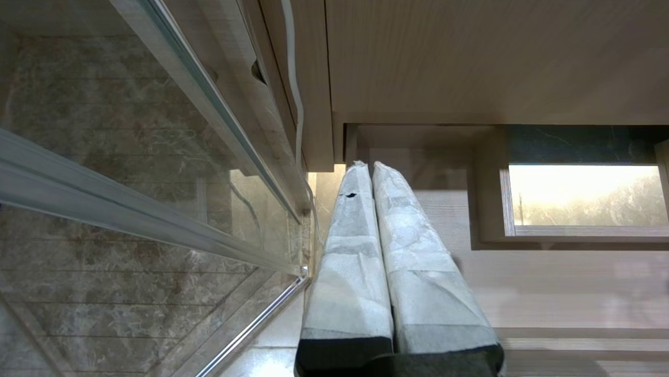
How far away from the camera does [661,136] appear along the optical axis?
0.743 metres

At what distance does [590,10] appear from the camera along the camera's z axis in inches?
12.74

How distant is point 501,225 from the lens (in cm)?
59.9

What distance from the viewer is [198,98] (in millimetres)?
282

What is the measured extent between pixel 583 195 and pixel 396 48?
61.0 centimetres

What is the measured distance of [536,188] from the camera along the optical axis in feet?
2.506

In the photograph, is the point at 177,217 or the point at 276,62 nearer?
the point at 177,217

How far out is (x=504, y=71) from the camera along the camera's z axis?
422 mm

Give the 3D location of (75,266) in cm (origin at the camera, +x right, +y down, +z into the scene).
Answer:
(-61.6, 18.5, 88.0)

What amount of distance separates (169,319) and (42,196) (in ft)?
2.702

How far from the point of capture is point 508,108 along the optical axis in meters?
0.516

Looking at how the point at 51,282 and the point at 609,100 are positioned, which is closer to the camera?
the point at 609,100

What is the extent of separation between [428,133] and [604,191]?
42.5 cm

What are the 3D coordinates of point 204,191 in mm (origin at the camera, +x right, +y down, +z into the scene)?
(-108, 2, 308)

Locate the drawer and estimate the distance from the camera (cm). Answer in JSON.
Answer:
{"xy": [573, 281], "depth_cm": 71.2}

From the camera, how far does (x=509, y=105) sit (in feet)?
1.652

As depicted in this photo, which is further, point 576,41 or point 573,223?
point 573,223

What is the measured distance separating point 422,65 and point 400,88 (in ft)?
0.172
